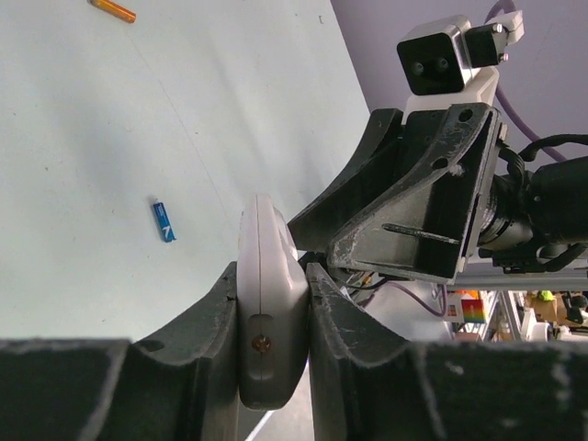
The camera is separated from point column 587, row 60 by 611 millimetres.
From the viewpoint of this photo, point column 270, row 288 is 103 millimetres away.
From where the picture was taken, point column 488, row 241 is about 285 millimetres away.
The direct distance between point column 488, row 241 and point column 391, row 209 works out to 120 millimetres.
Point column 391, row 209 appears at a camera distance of 207 millimetres.
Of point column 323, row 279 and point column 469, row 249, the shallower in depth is point column 323, row 279.
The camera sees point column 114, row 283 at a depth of 366 millimetres.
